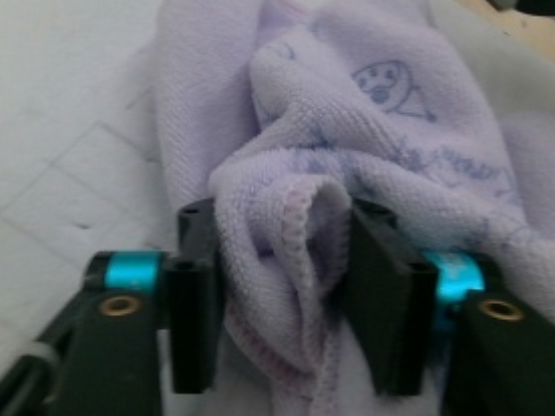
Prompt: How far does the camera sit from the surface at 395,57?
Response: 126 millimetres

Prompt: distance from the surface at 467,83 to the surface at 284,296?
Response: 80 millimetres

Prompt: the camera and the surface at 101,201 more than 240 millimetres apart?
Response: no

Prompt: How much distance separates the camera from the surface at 284,296?
Response: 87 millimetres

Prompt: What's the camera depth reading for the surface at 513,274?
Response: 87 millimetres

Prompt: Please tell me the depth of the surface at 467,83 as seen from the camera.
Response: 123 millimetres

